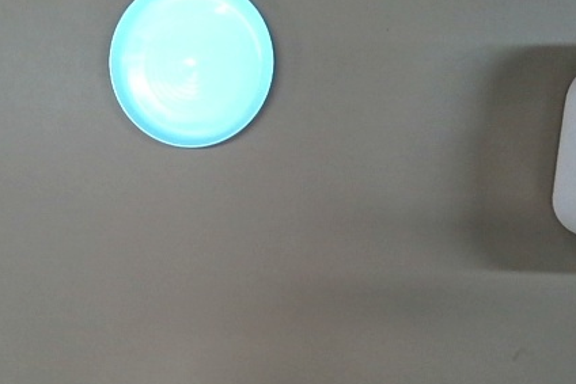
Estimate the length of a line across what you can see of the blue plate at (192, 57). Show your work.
Physical size ≈ 18.4 cm
Opposite edges: (110, 62), (273, 62)
Apparent size = 273 - 110 = 163 px
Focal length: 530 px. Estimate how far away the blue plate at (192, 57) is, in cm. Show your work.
Distance = focal length × physical size / apparent size = 530 × 18.4 / 163 = 59.8 cm
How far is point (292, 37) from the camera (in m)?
0.594
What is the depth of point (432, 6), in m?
0.578
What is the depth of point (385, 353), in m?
0.656
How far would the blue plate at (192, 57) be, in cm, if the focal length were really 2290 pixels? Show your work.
Distance = focal length × physical size / apparent size = 2290 × 18.4 / 163 = 258.5 cm
